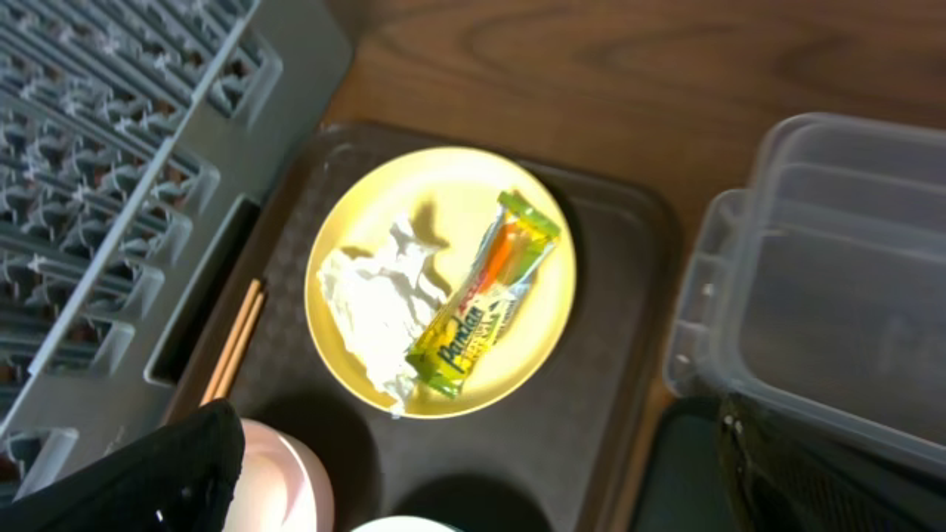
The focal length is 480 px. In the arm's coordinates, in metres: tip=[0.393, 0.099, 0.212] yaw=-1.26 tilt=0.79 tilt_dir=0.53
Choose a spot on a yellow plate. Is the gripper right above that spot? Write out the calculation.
Yellow plate: pixel (441, 183)
Spot straight below the gripper: (544, 436)
Gap right in the image: about -0.065 m
Gap up in the image: about 0.174 m
Image right, in the arm's axes = (cos(yaw), sin(yaw)) = (cos(-1.26), sin(-1.26)) = (0.306, -0.952)
Image up, in the arm's axes = (-sin(yaw), cos(yaw)) = (0.952, 0.306)
Move = gap right * image right + gap up * image up = -0.065 * (0.306, -0.952) + 0.174 * (0.952, 0.306) = (0.146, 0.115) m
Goal = tip + move = (0.393, 0.099) + (0.146, 0.115) = (0.539, 0.214) m
Length of the move = sqrt(0.146^2 + 0.115^2) = 0.186 m
Lined up (within 0.02 m)? 0.186 >= 0.02, so no
